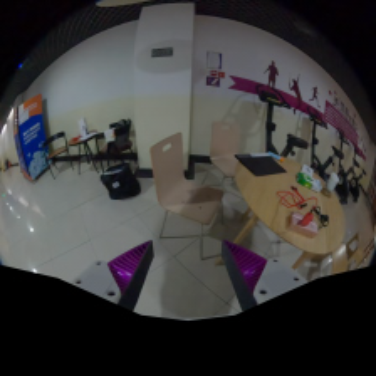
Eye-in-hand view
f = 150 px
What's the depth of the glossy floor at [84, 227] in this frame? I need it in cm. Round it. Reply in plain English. The camera is separated from the glossy floor at [84, 227] by 124 cm.
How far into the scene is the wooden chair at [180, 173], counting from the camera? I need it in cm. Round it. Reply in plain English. Seen from the camera, the wooden chair at [180, 173] lies at a depth of 123 cm.
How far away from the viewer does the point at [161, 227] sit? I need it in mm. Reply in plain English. Seen from the camera, the point at [161, 227] lies at a depth of 1389 mm.
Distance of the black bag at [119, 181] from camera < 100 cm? nope
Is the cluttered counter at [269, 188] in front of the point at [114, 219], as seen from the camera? yep
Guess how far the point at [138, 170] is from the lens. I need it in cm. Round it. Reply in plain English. From the viewpoint of this photo, the point at [138, 170] is 204 cm away.
